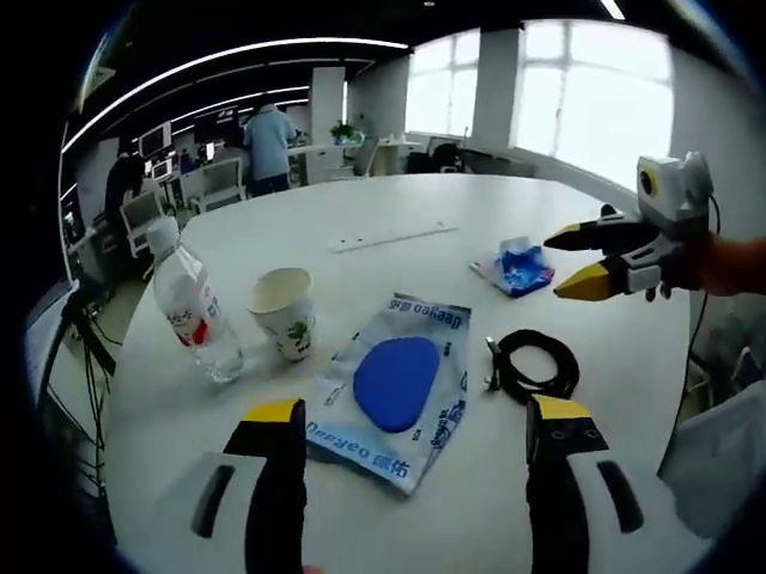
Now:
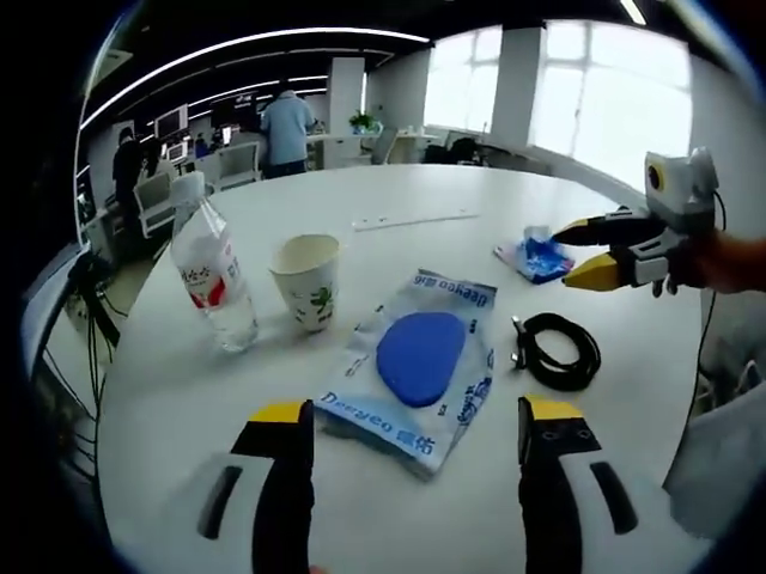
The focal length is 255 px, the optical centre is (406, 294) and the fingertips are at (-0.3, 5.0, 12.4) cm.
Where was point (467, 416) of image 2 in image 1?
[440, 440]
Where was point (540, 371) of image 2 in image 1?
[516, 390]
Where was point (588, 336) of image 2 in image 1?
[567, 350]
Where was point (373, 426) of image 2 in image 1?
[350, 453]
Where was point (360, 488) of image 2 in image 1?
[343, 508]
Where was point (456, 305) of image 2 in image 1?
[431, 328]
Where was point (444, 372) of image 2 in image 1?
[419, 397]
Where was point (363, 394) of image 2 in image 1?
[341, 422]
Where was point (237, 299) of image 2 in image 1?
[220, 334]
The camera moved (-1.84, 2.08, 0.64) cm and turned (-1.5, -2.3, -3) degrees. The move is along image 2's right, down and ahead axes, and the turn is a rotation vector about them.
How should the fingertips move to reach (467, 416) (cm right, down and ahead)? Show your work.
Same point in image 1: (440, 440)
Lens distortion: too large to triangulate
Depth ≈ 18.1 cm
Right of the camera ≈ 4.8 cm
Down from the camera ≈ 9.7 cm
Offset = (right, down, depth) − fingertips = (4.8, 9.7, 18.1) − (-0.3, 5.0, 12.4) = (5.1, 4.7, 5.7) cm
Between the fingers? no
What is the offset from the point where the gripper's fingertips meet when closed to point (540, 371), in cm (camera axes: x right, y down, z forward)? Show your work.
Same point in image 1: (516, 390)
Lens distortion: too large to triangulate
Depth ≈ 21.7 cm
Right of the camera ≈ 13.1 cm
Down from the camera ≈ 7.5 cm
Offset = (right, down, depth) − fingertips = (13.1, 7.5, 21.7) − (-0.3, 5.0, 12.4) = (13.4, 2.5, 9.3) cm
Between the fingers? no
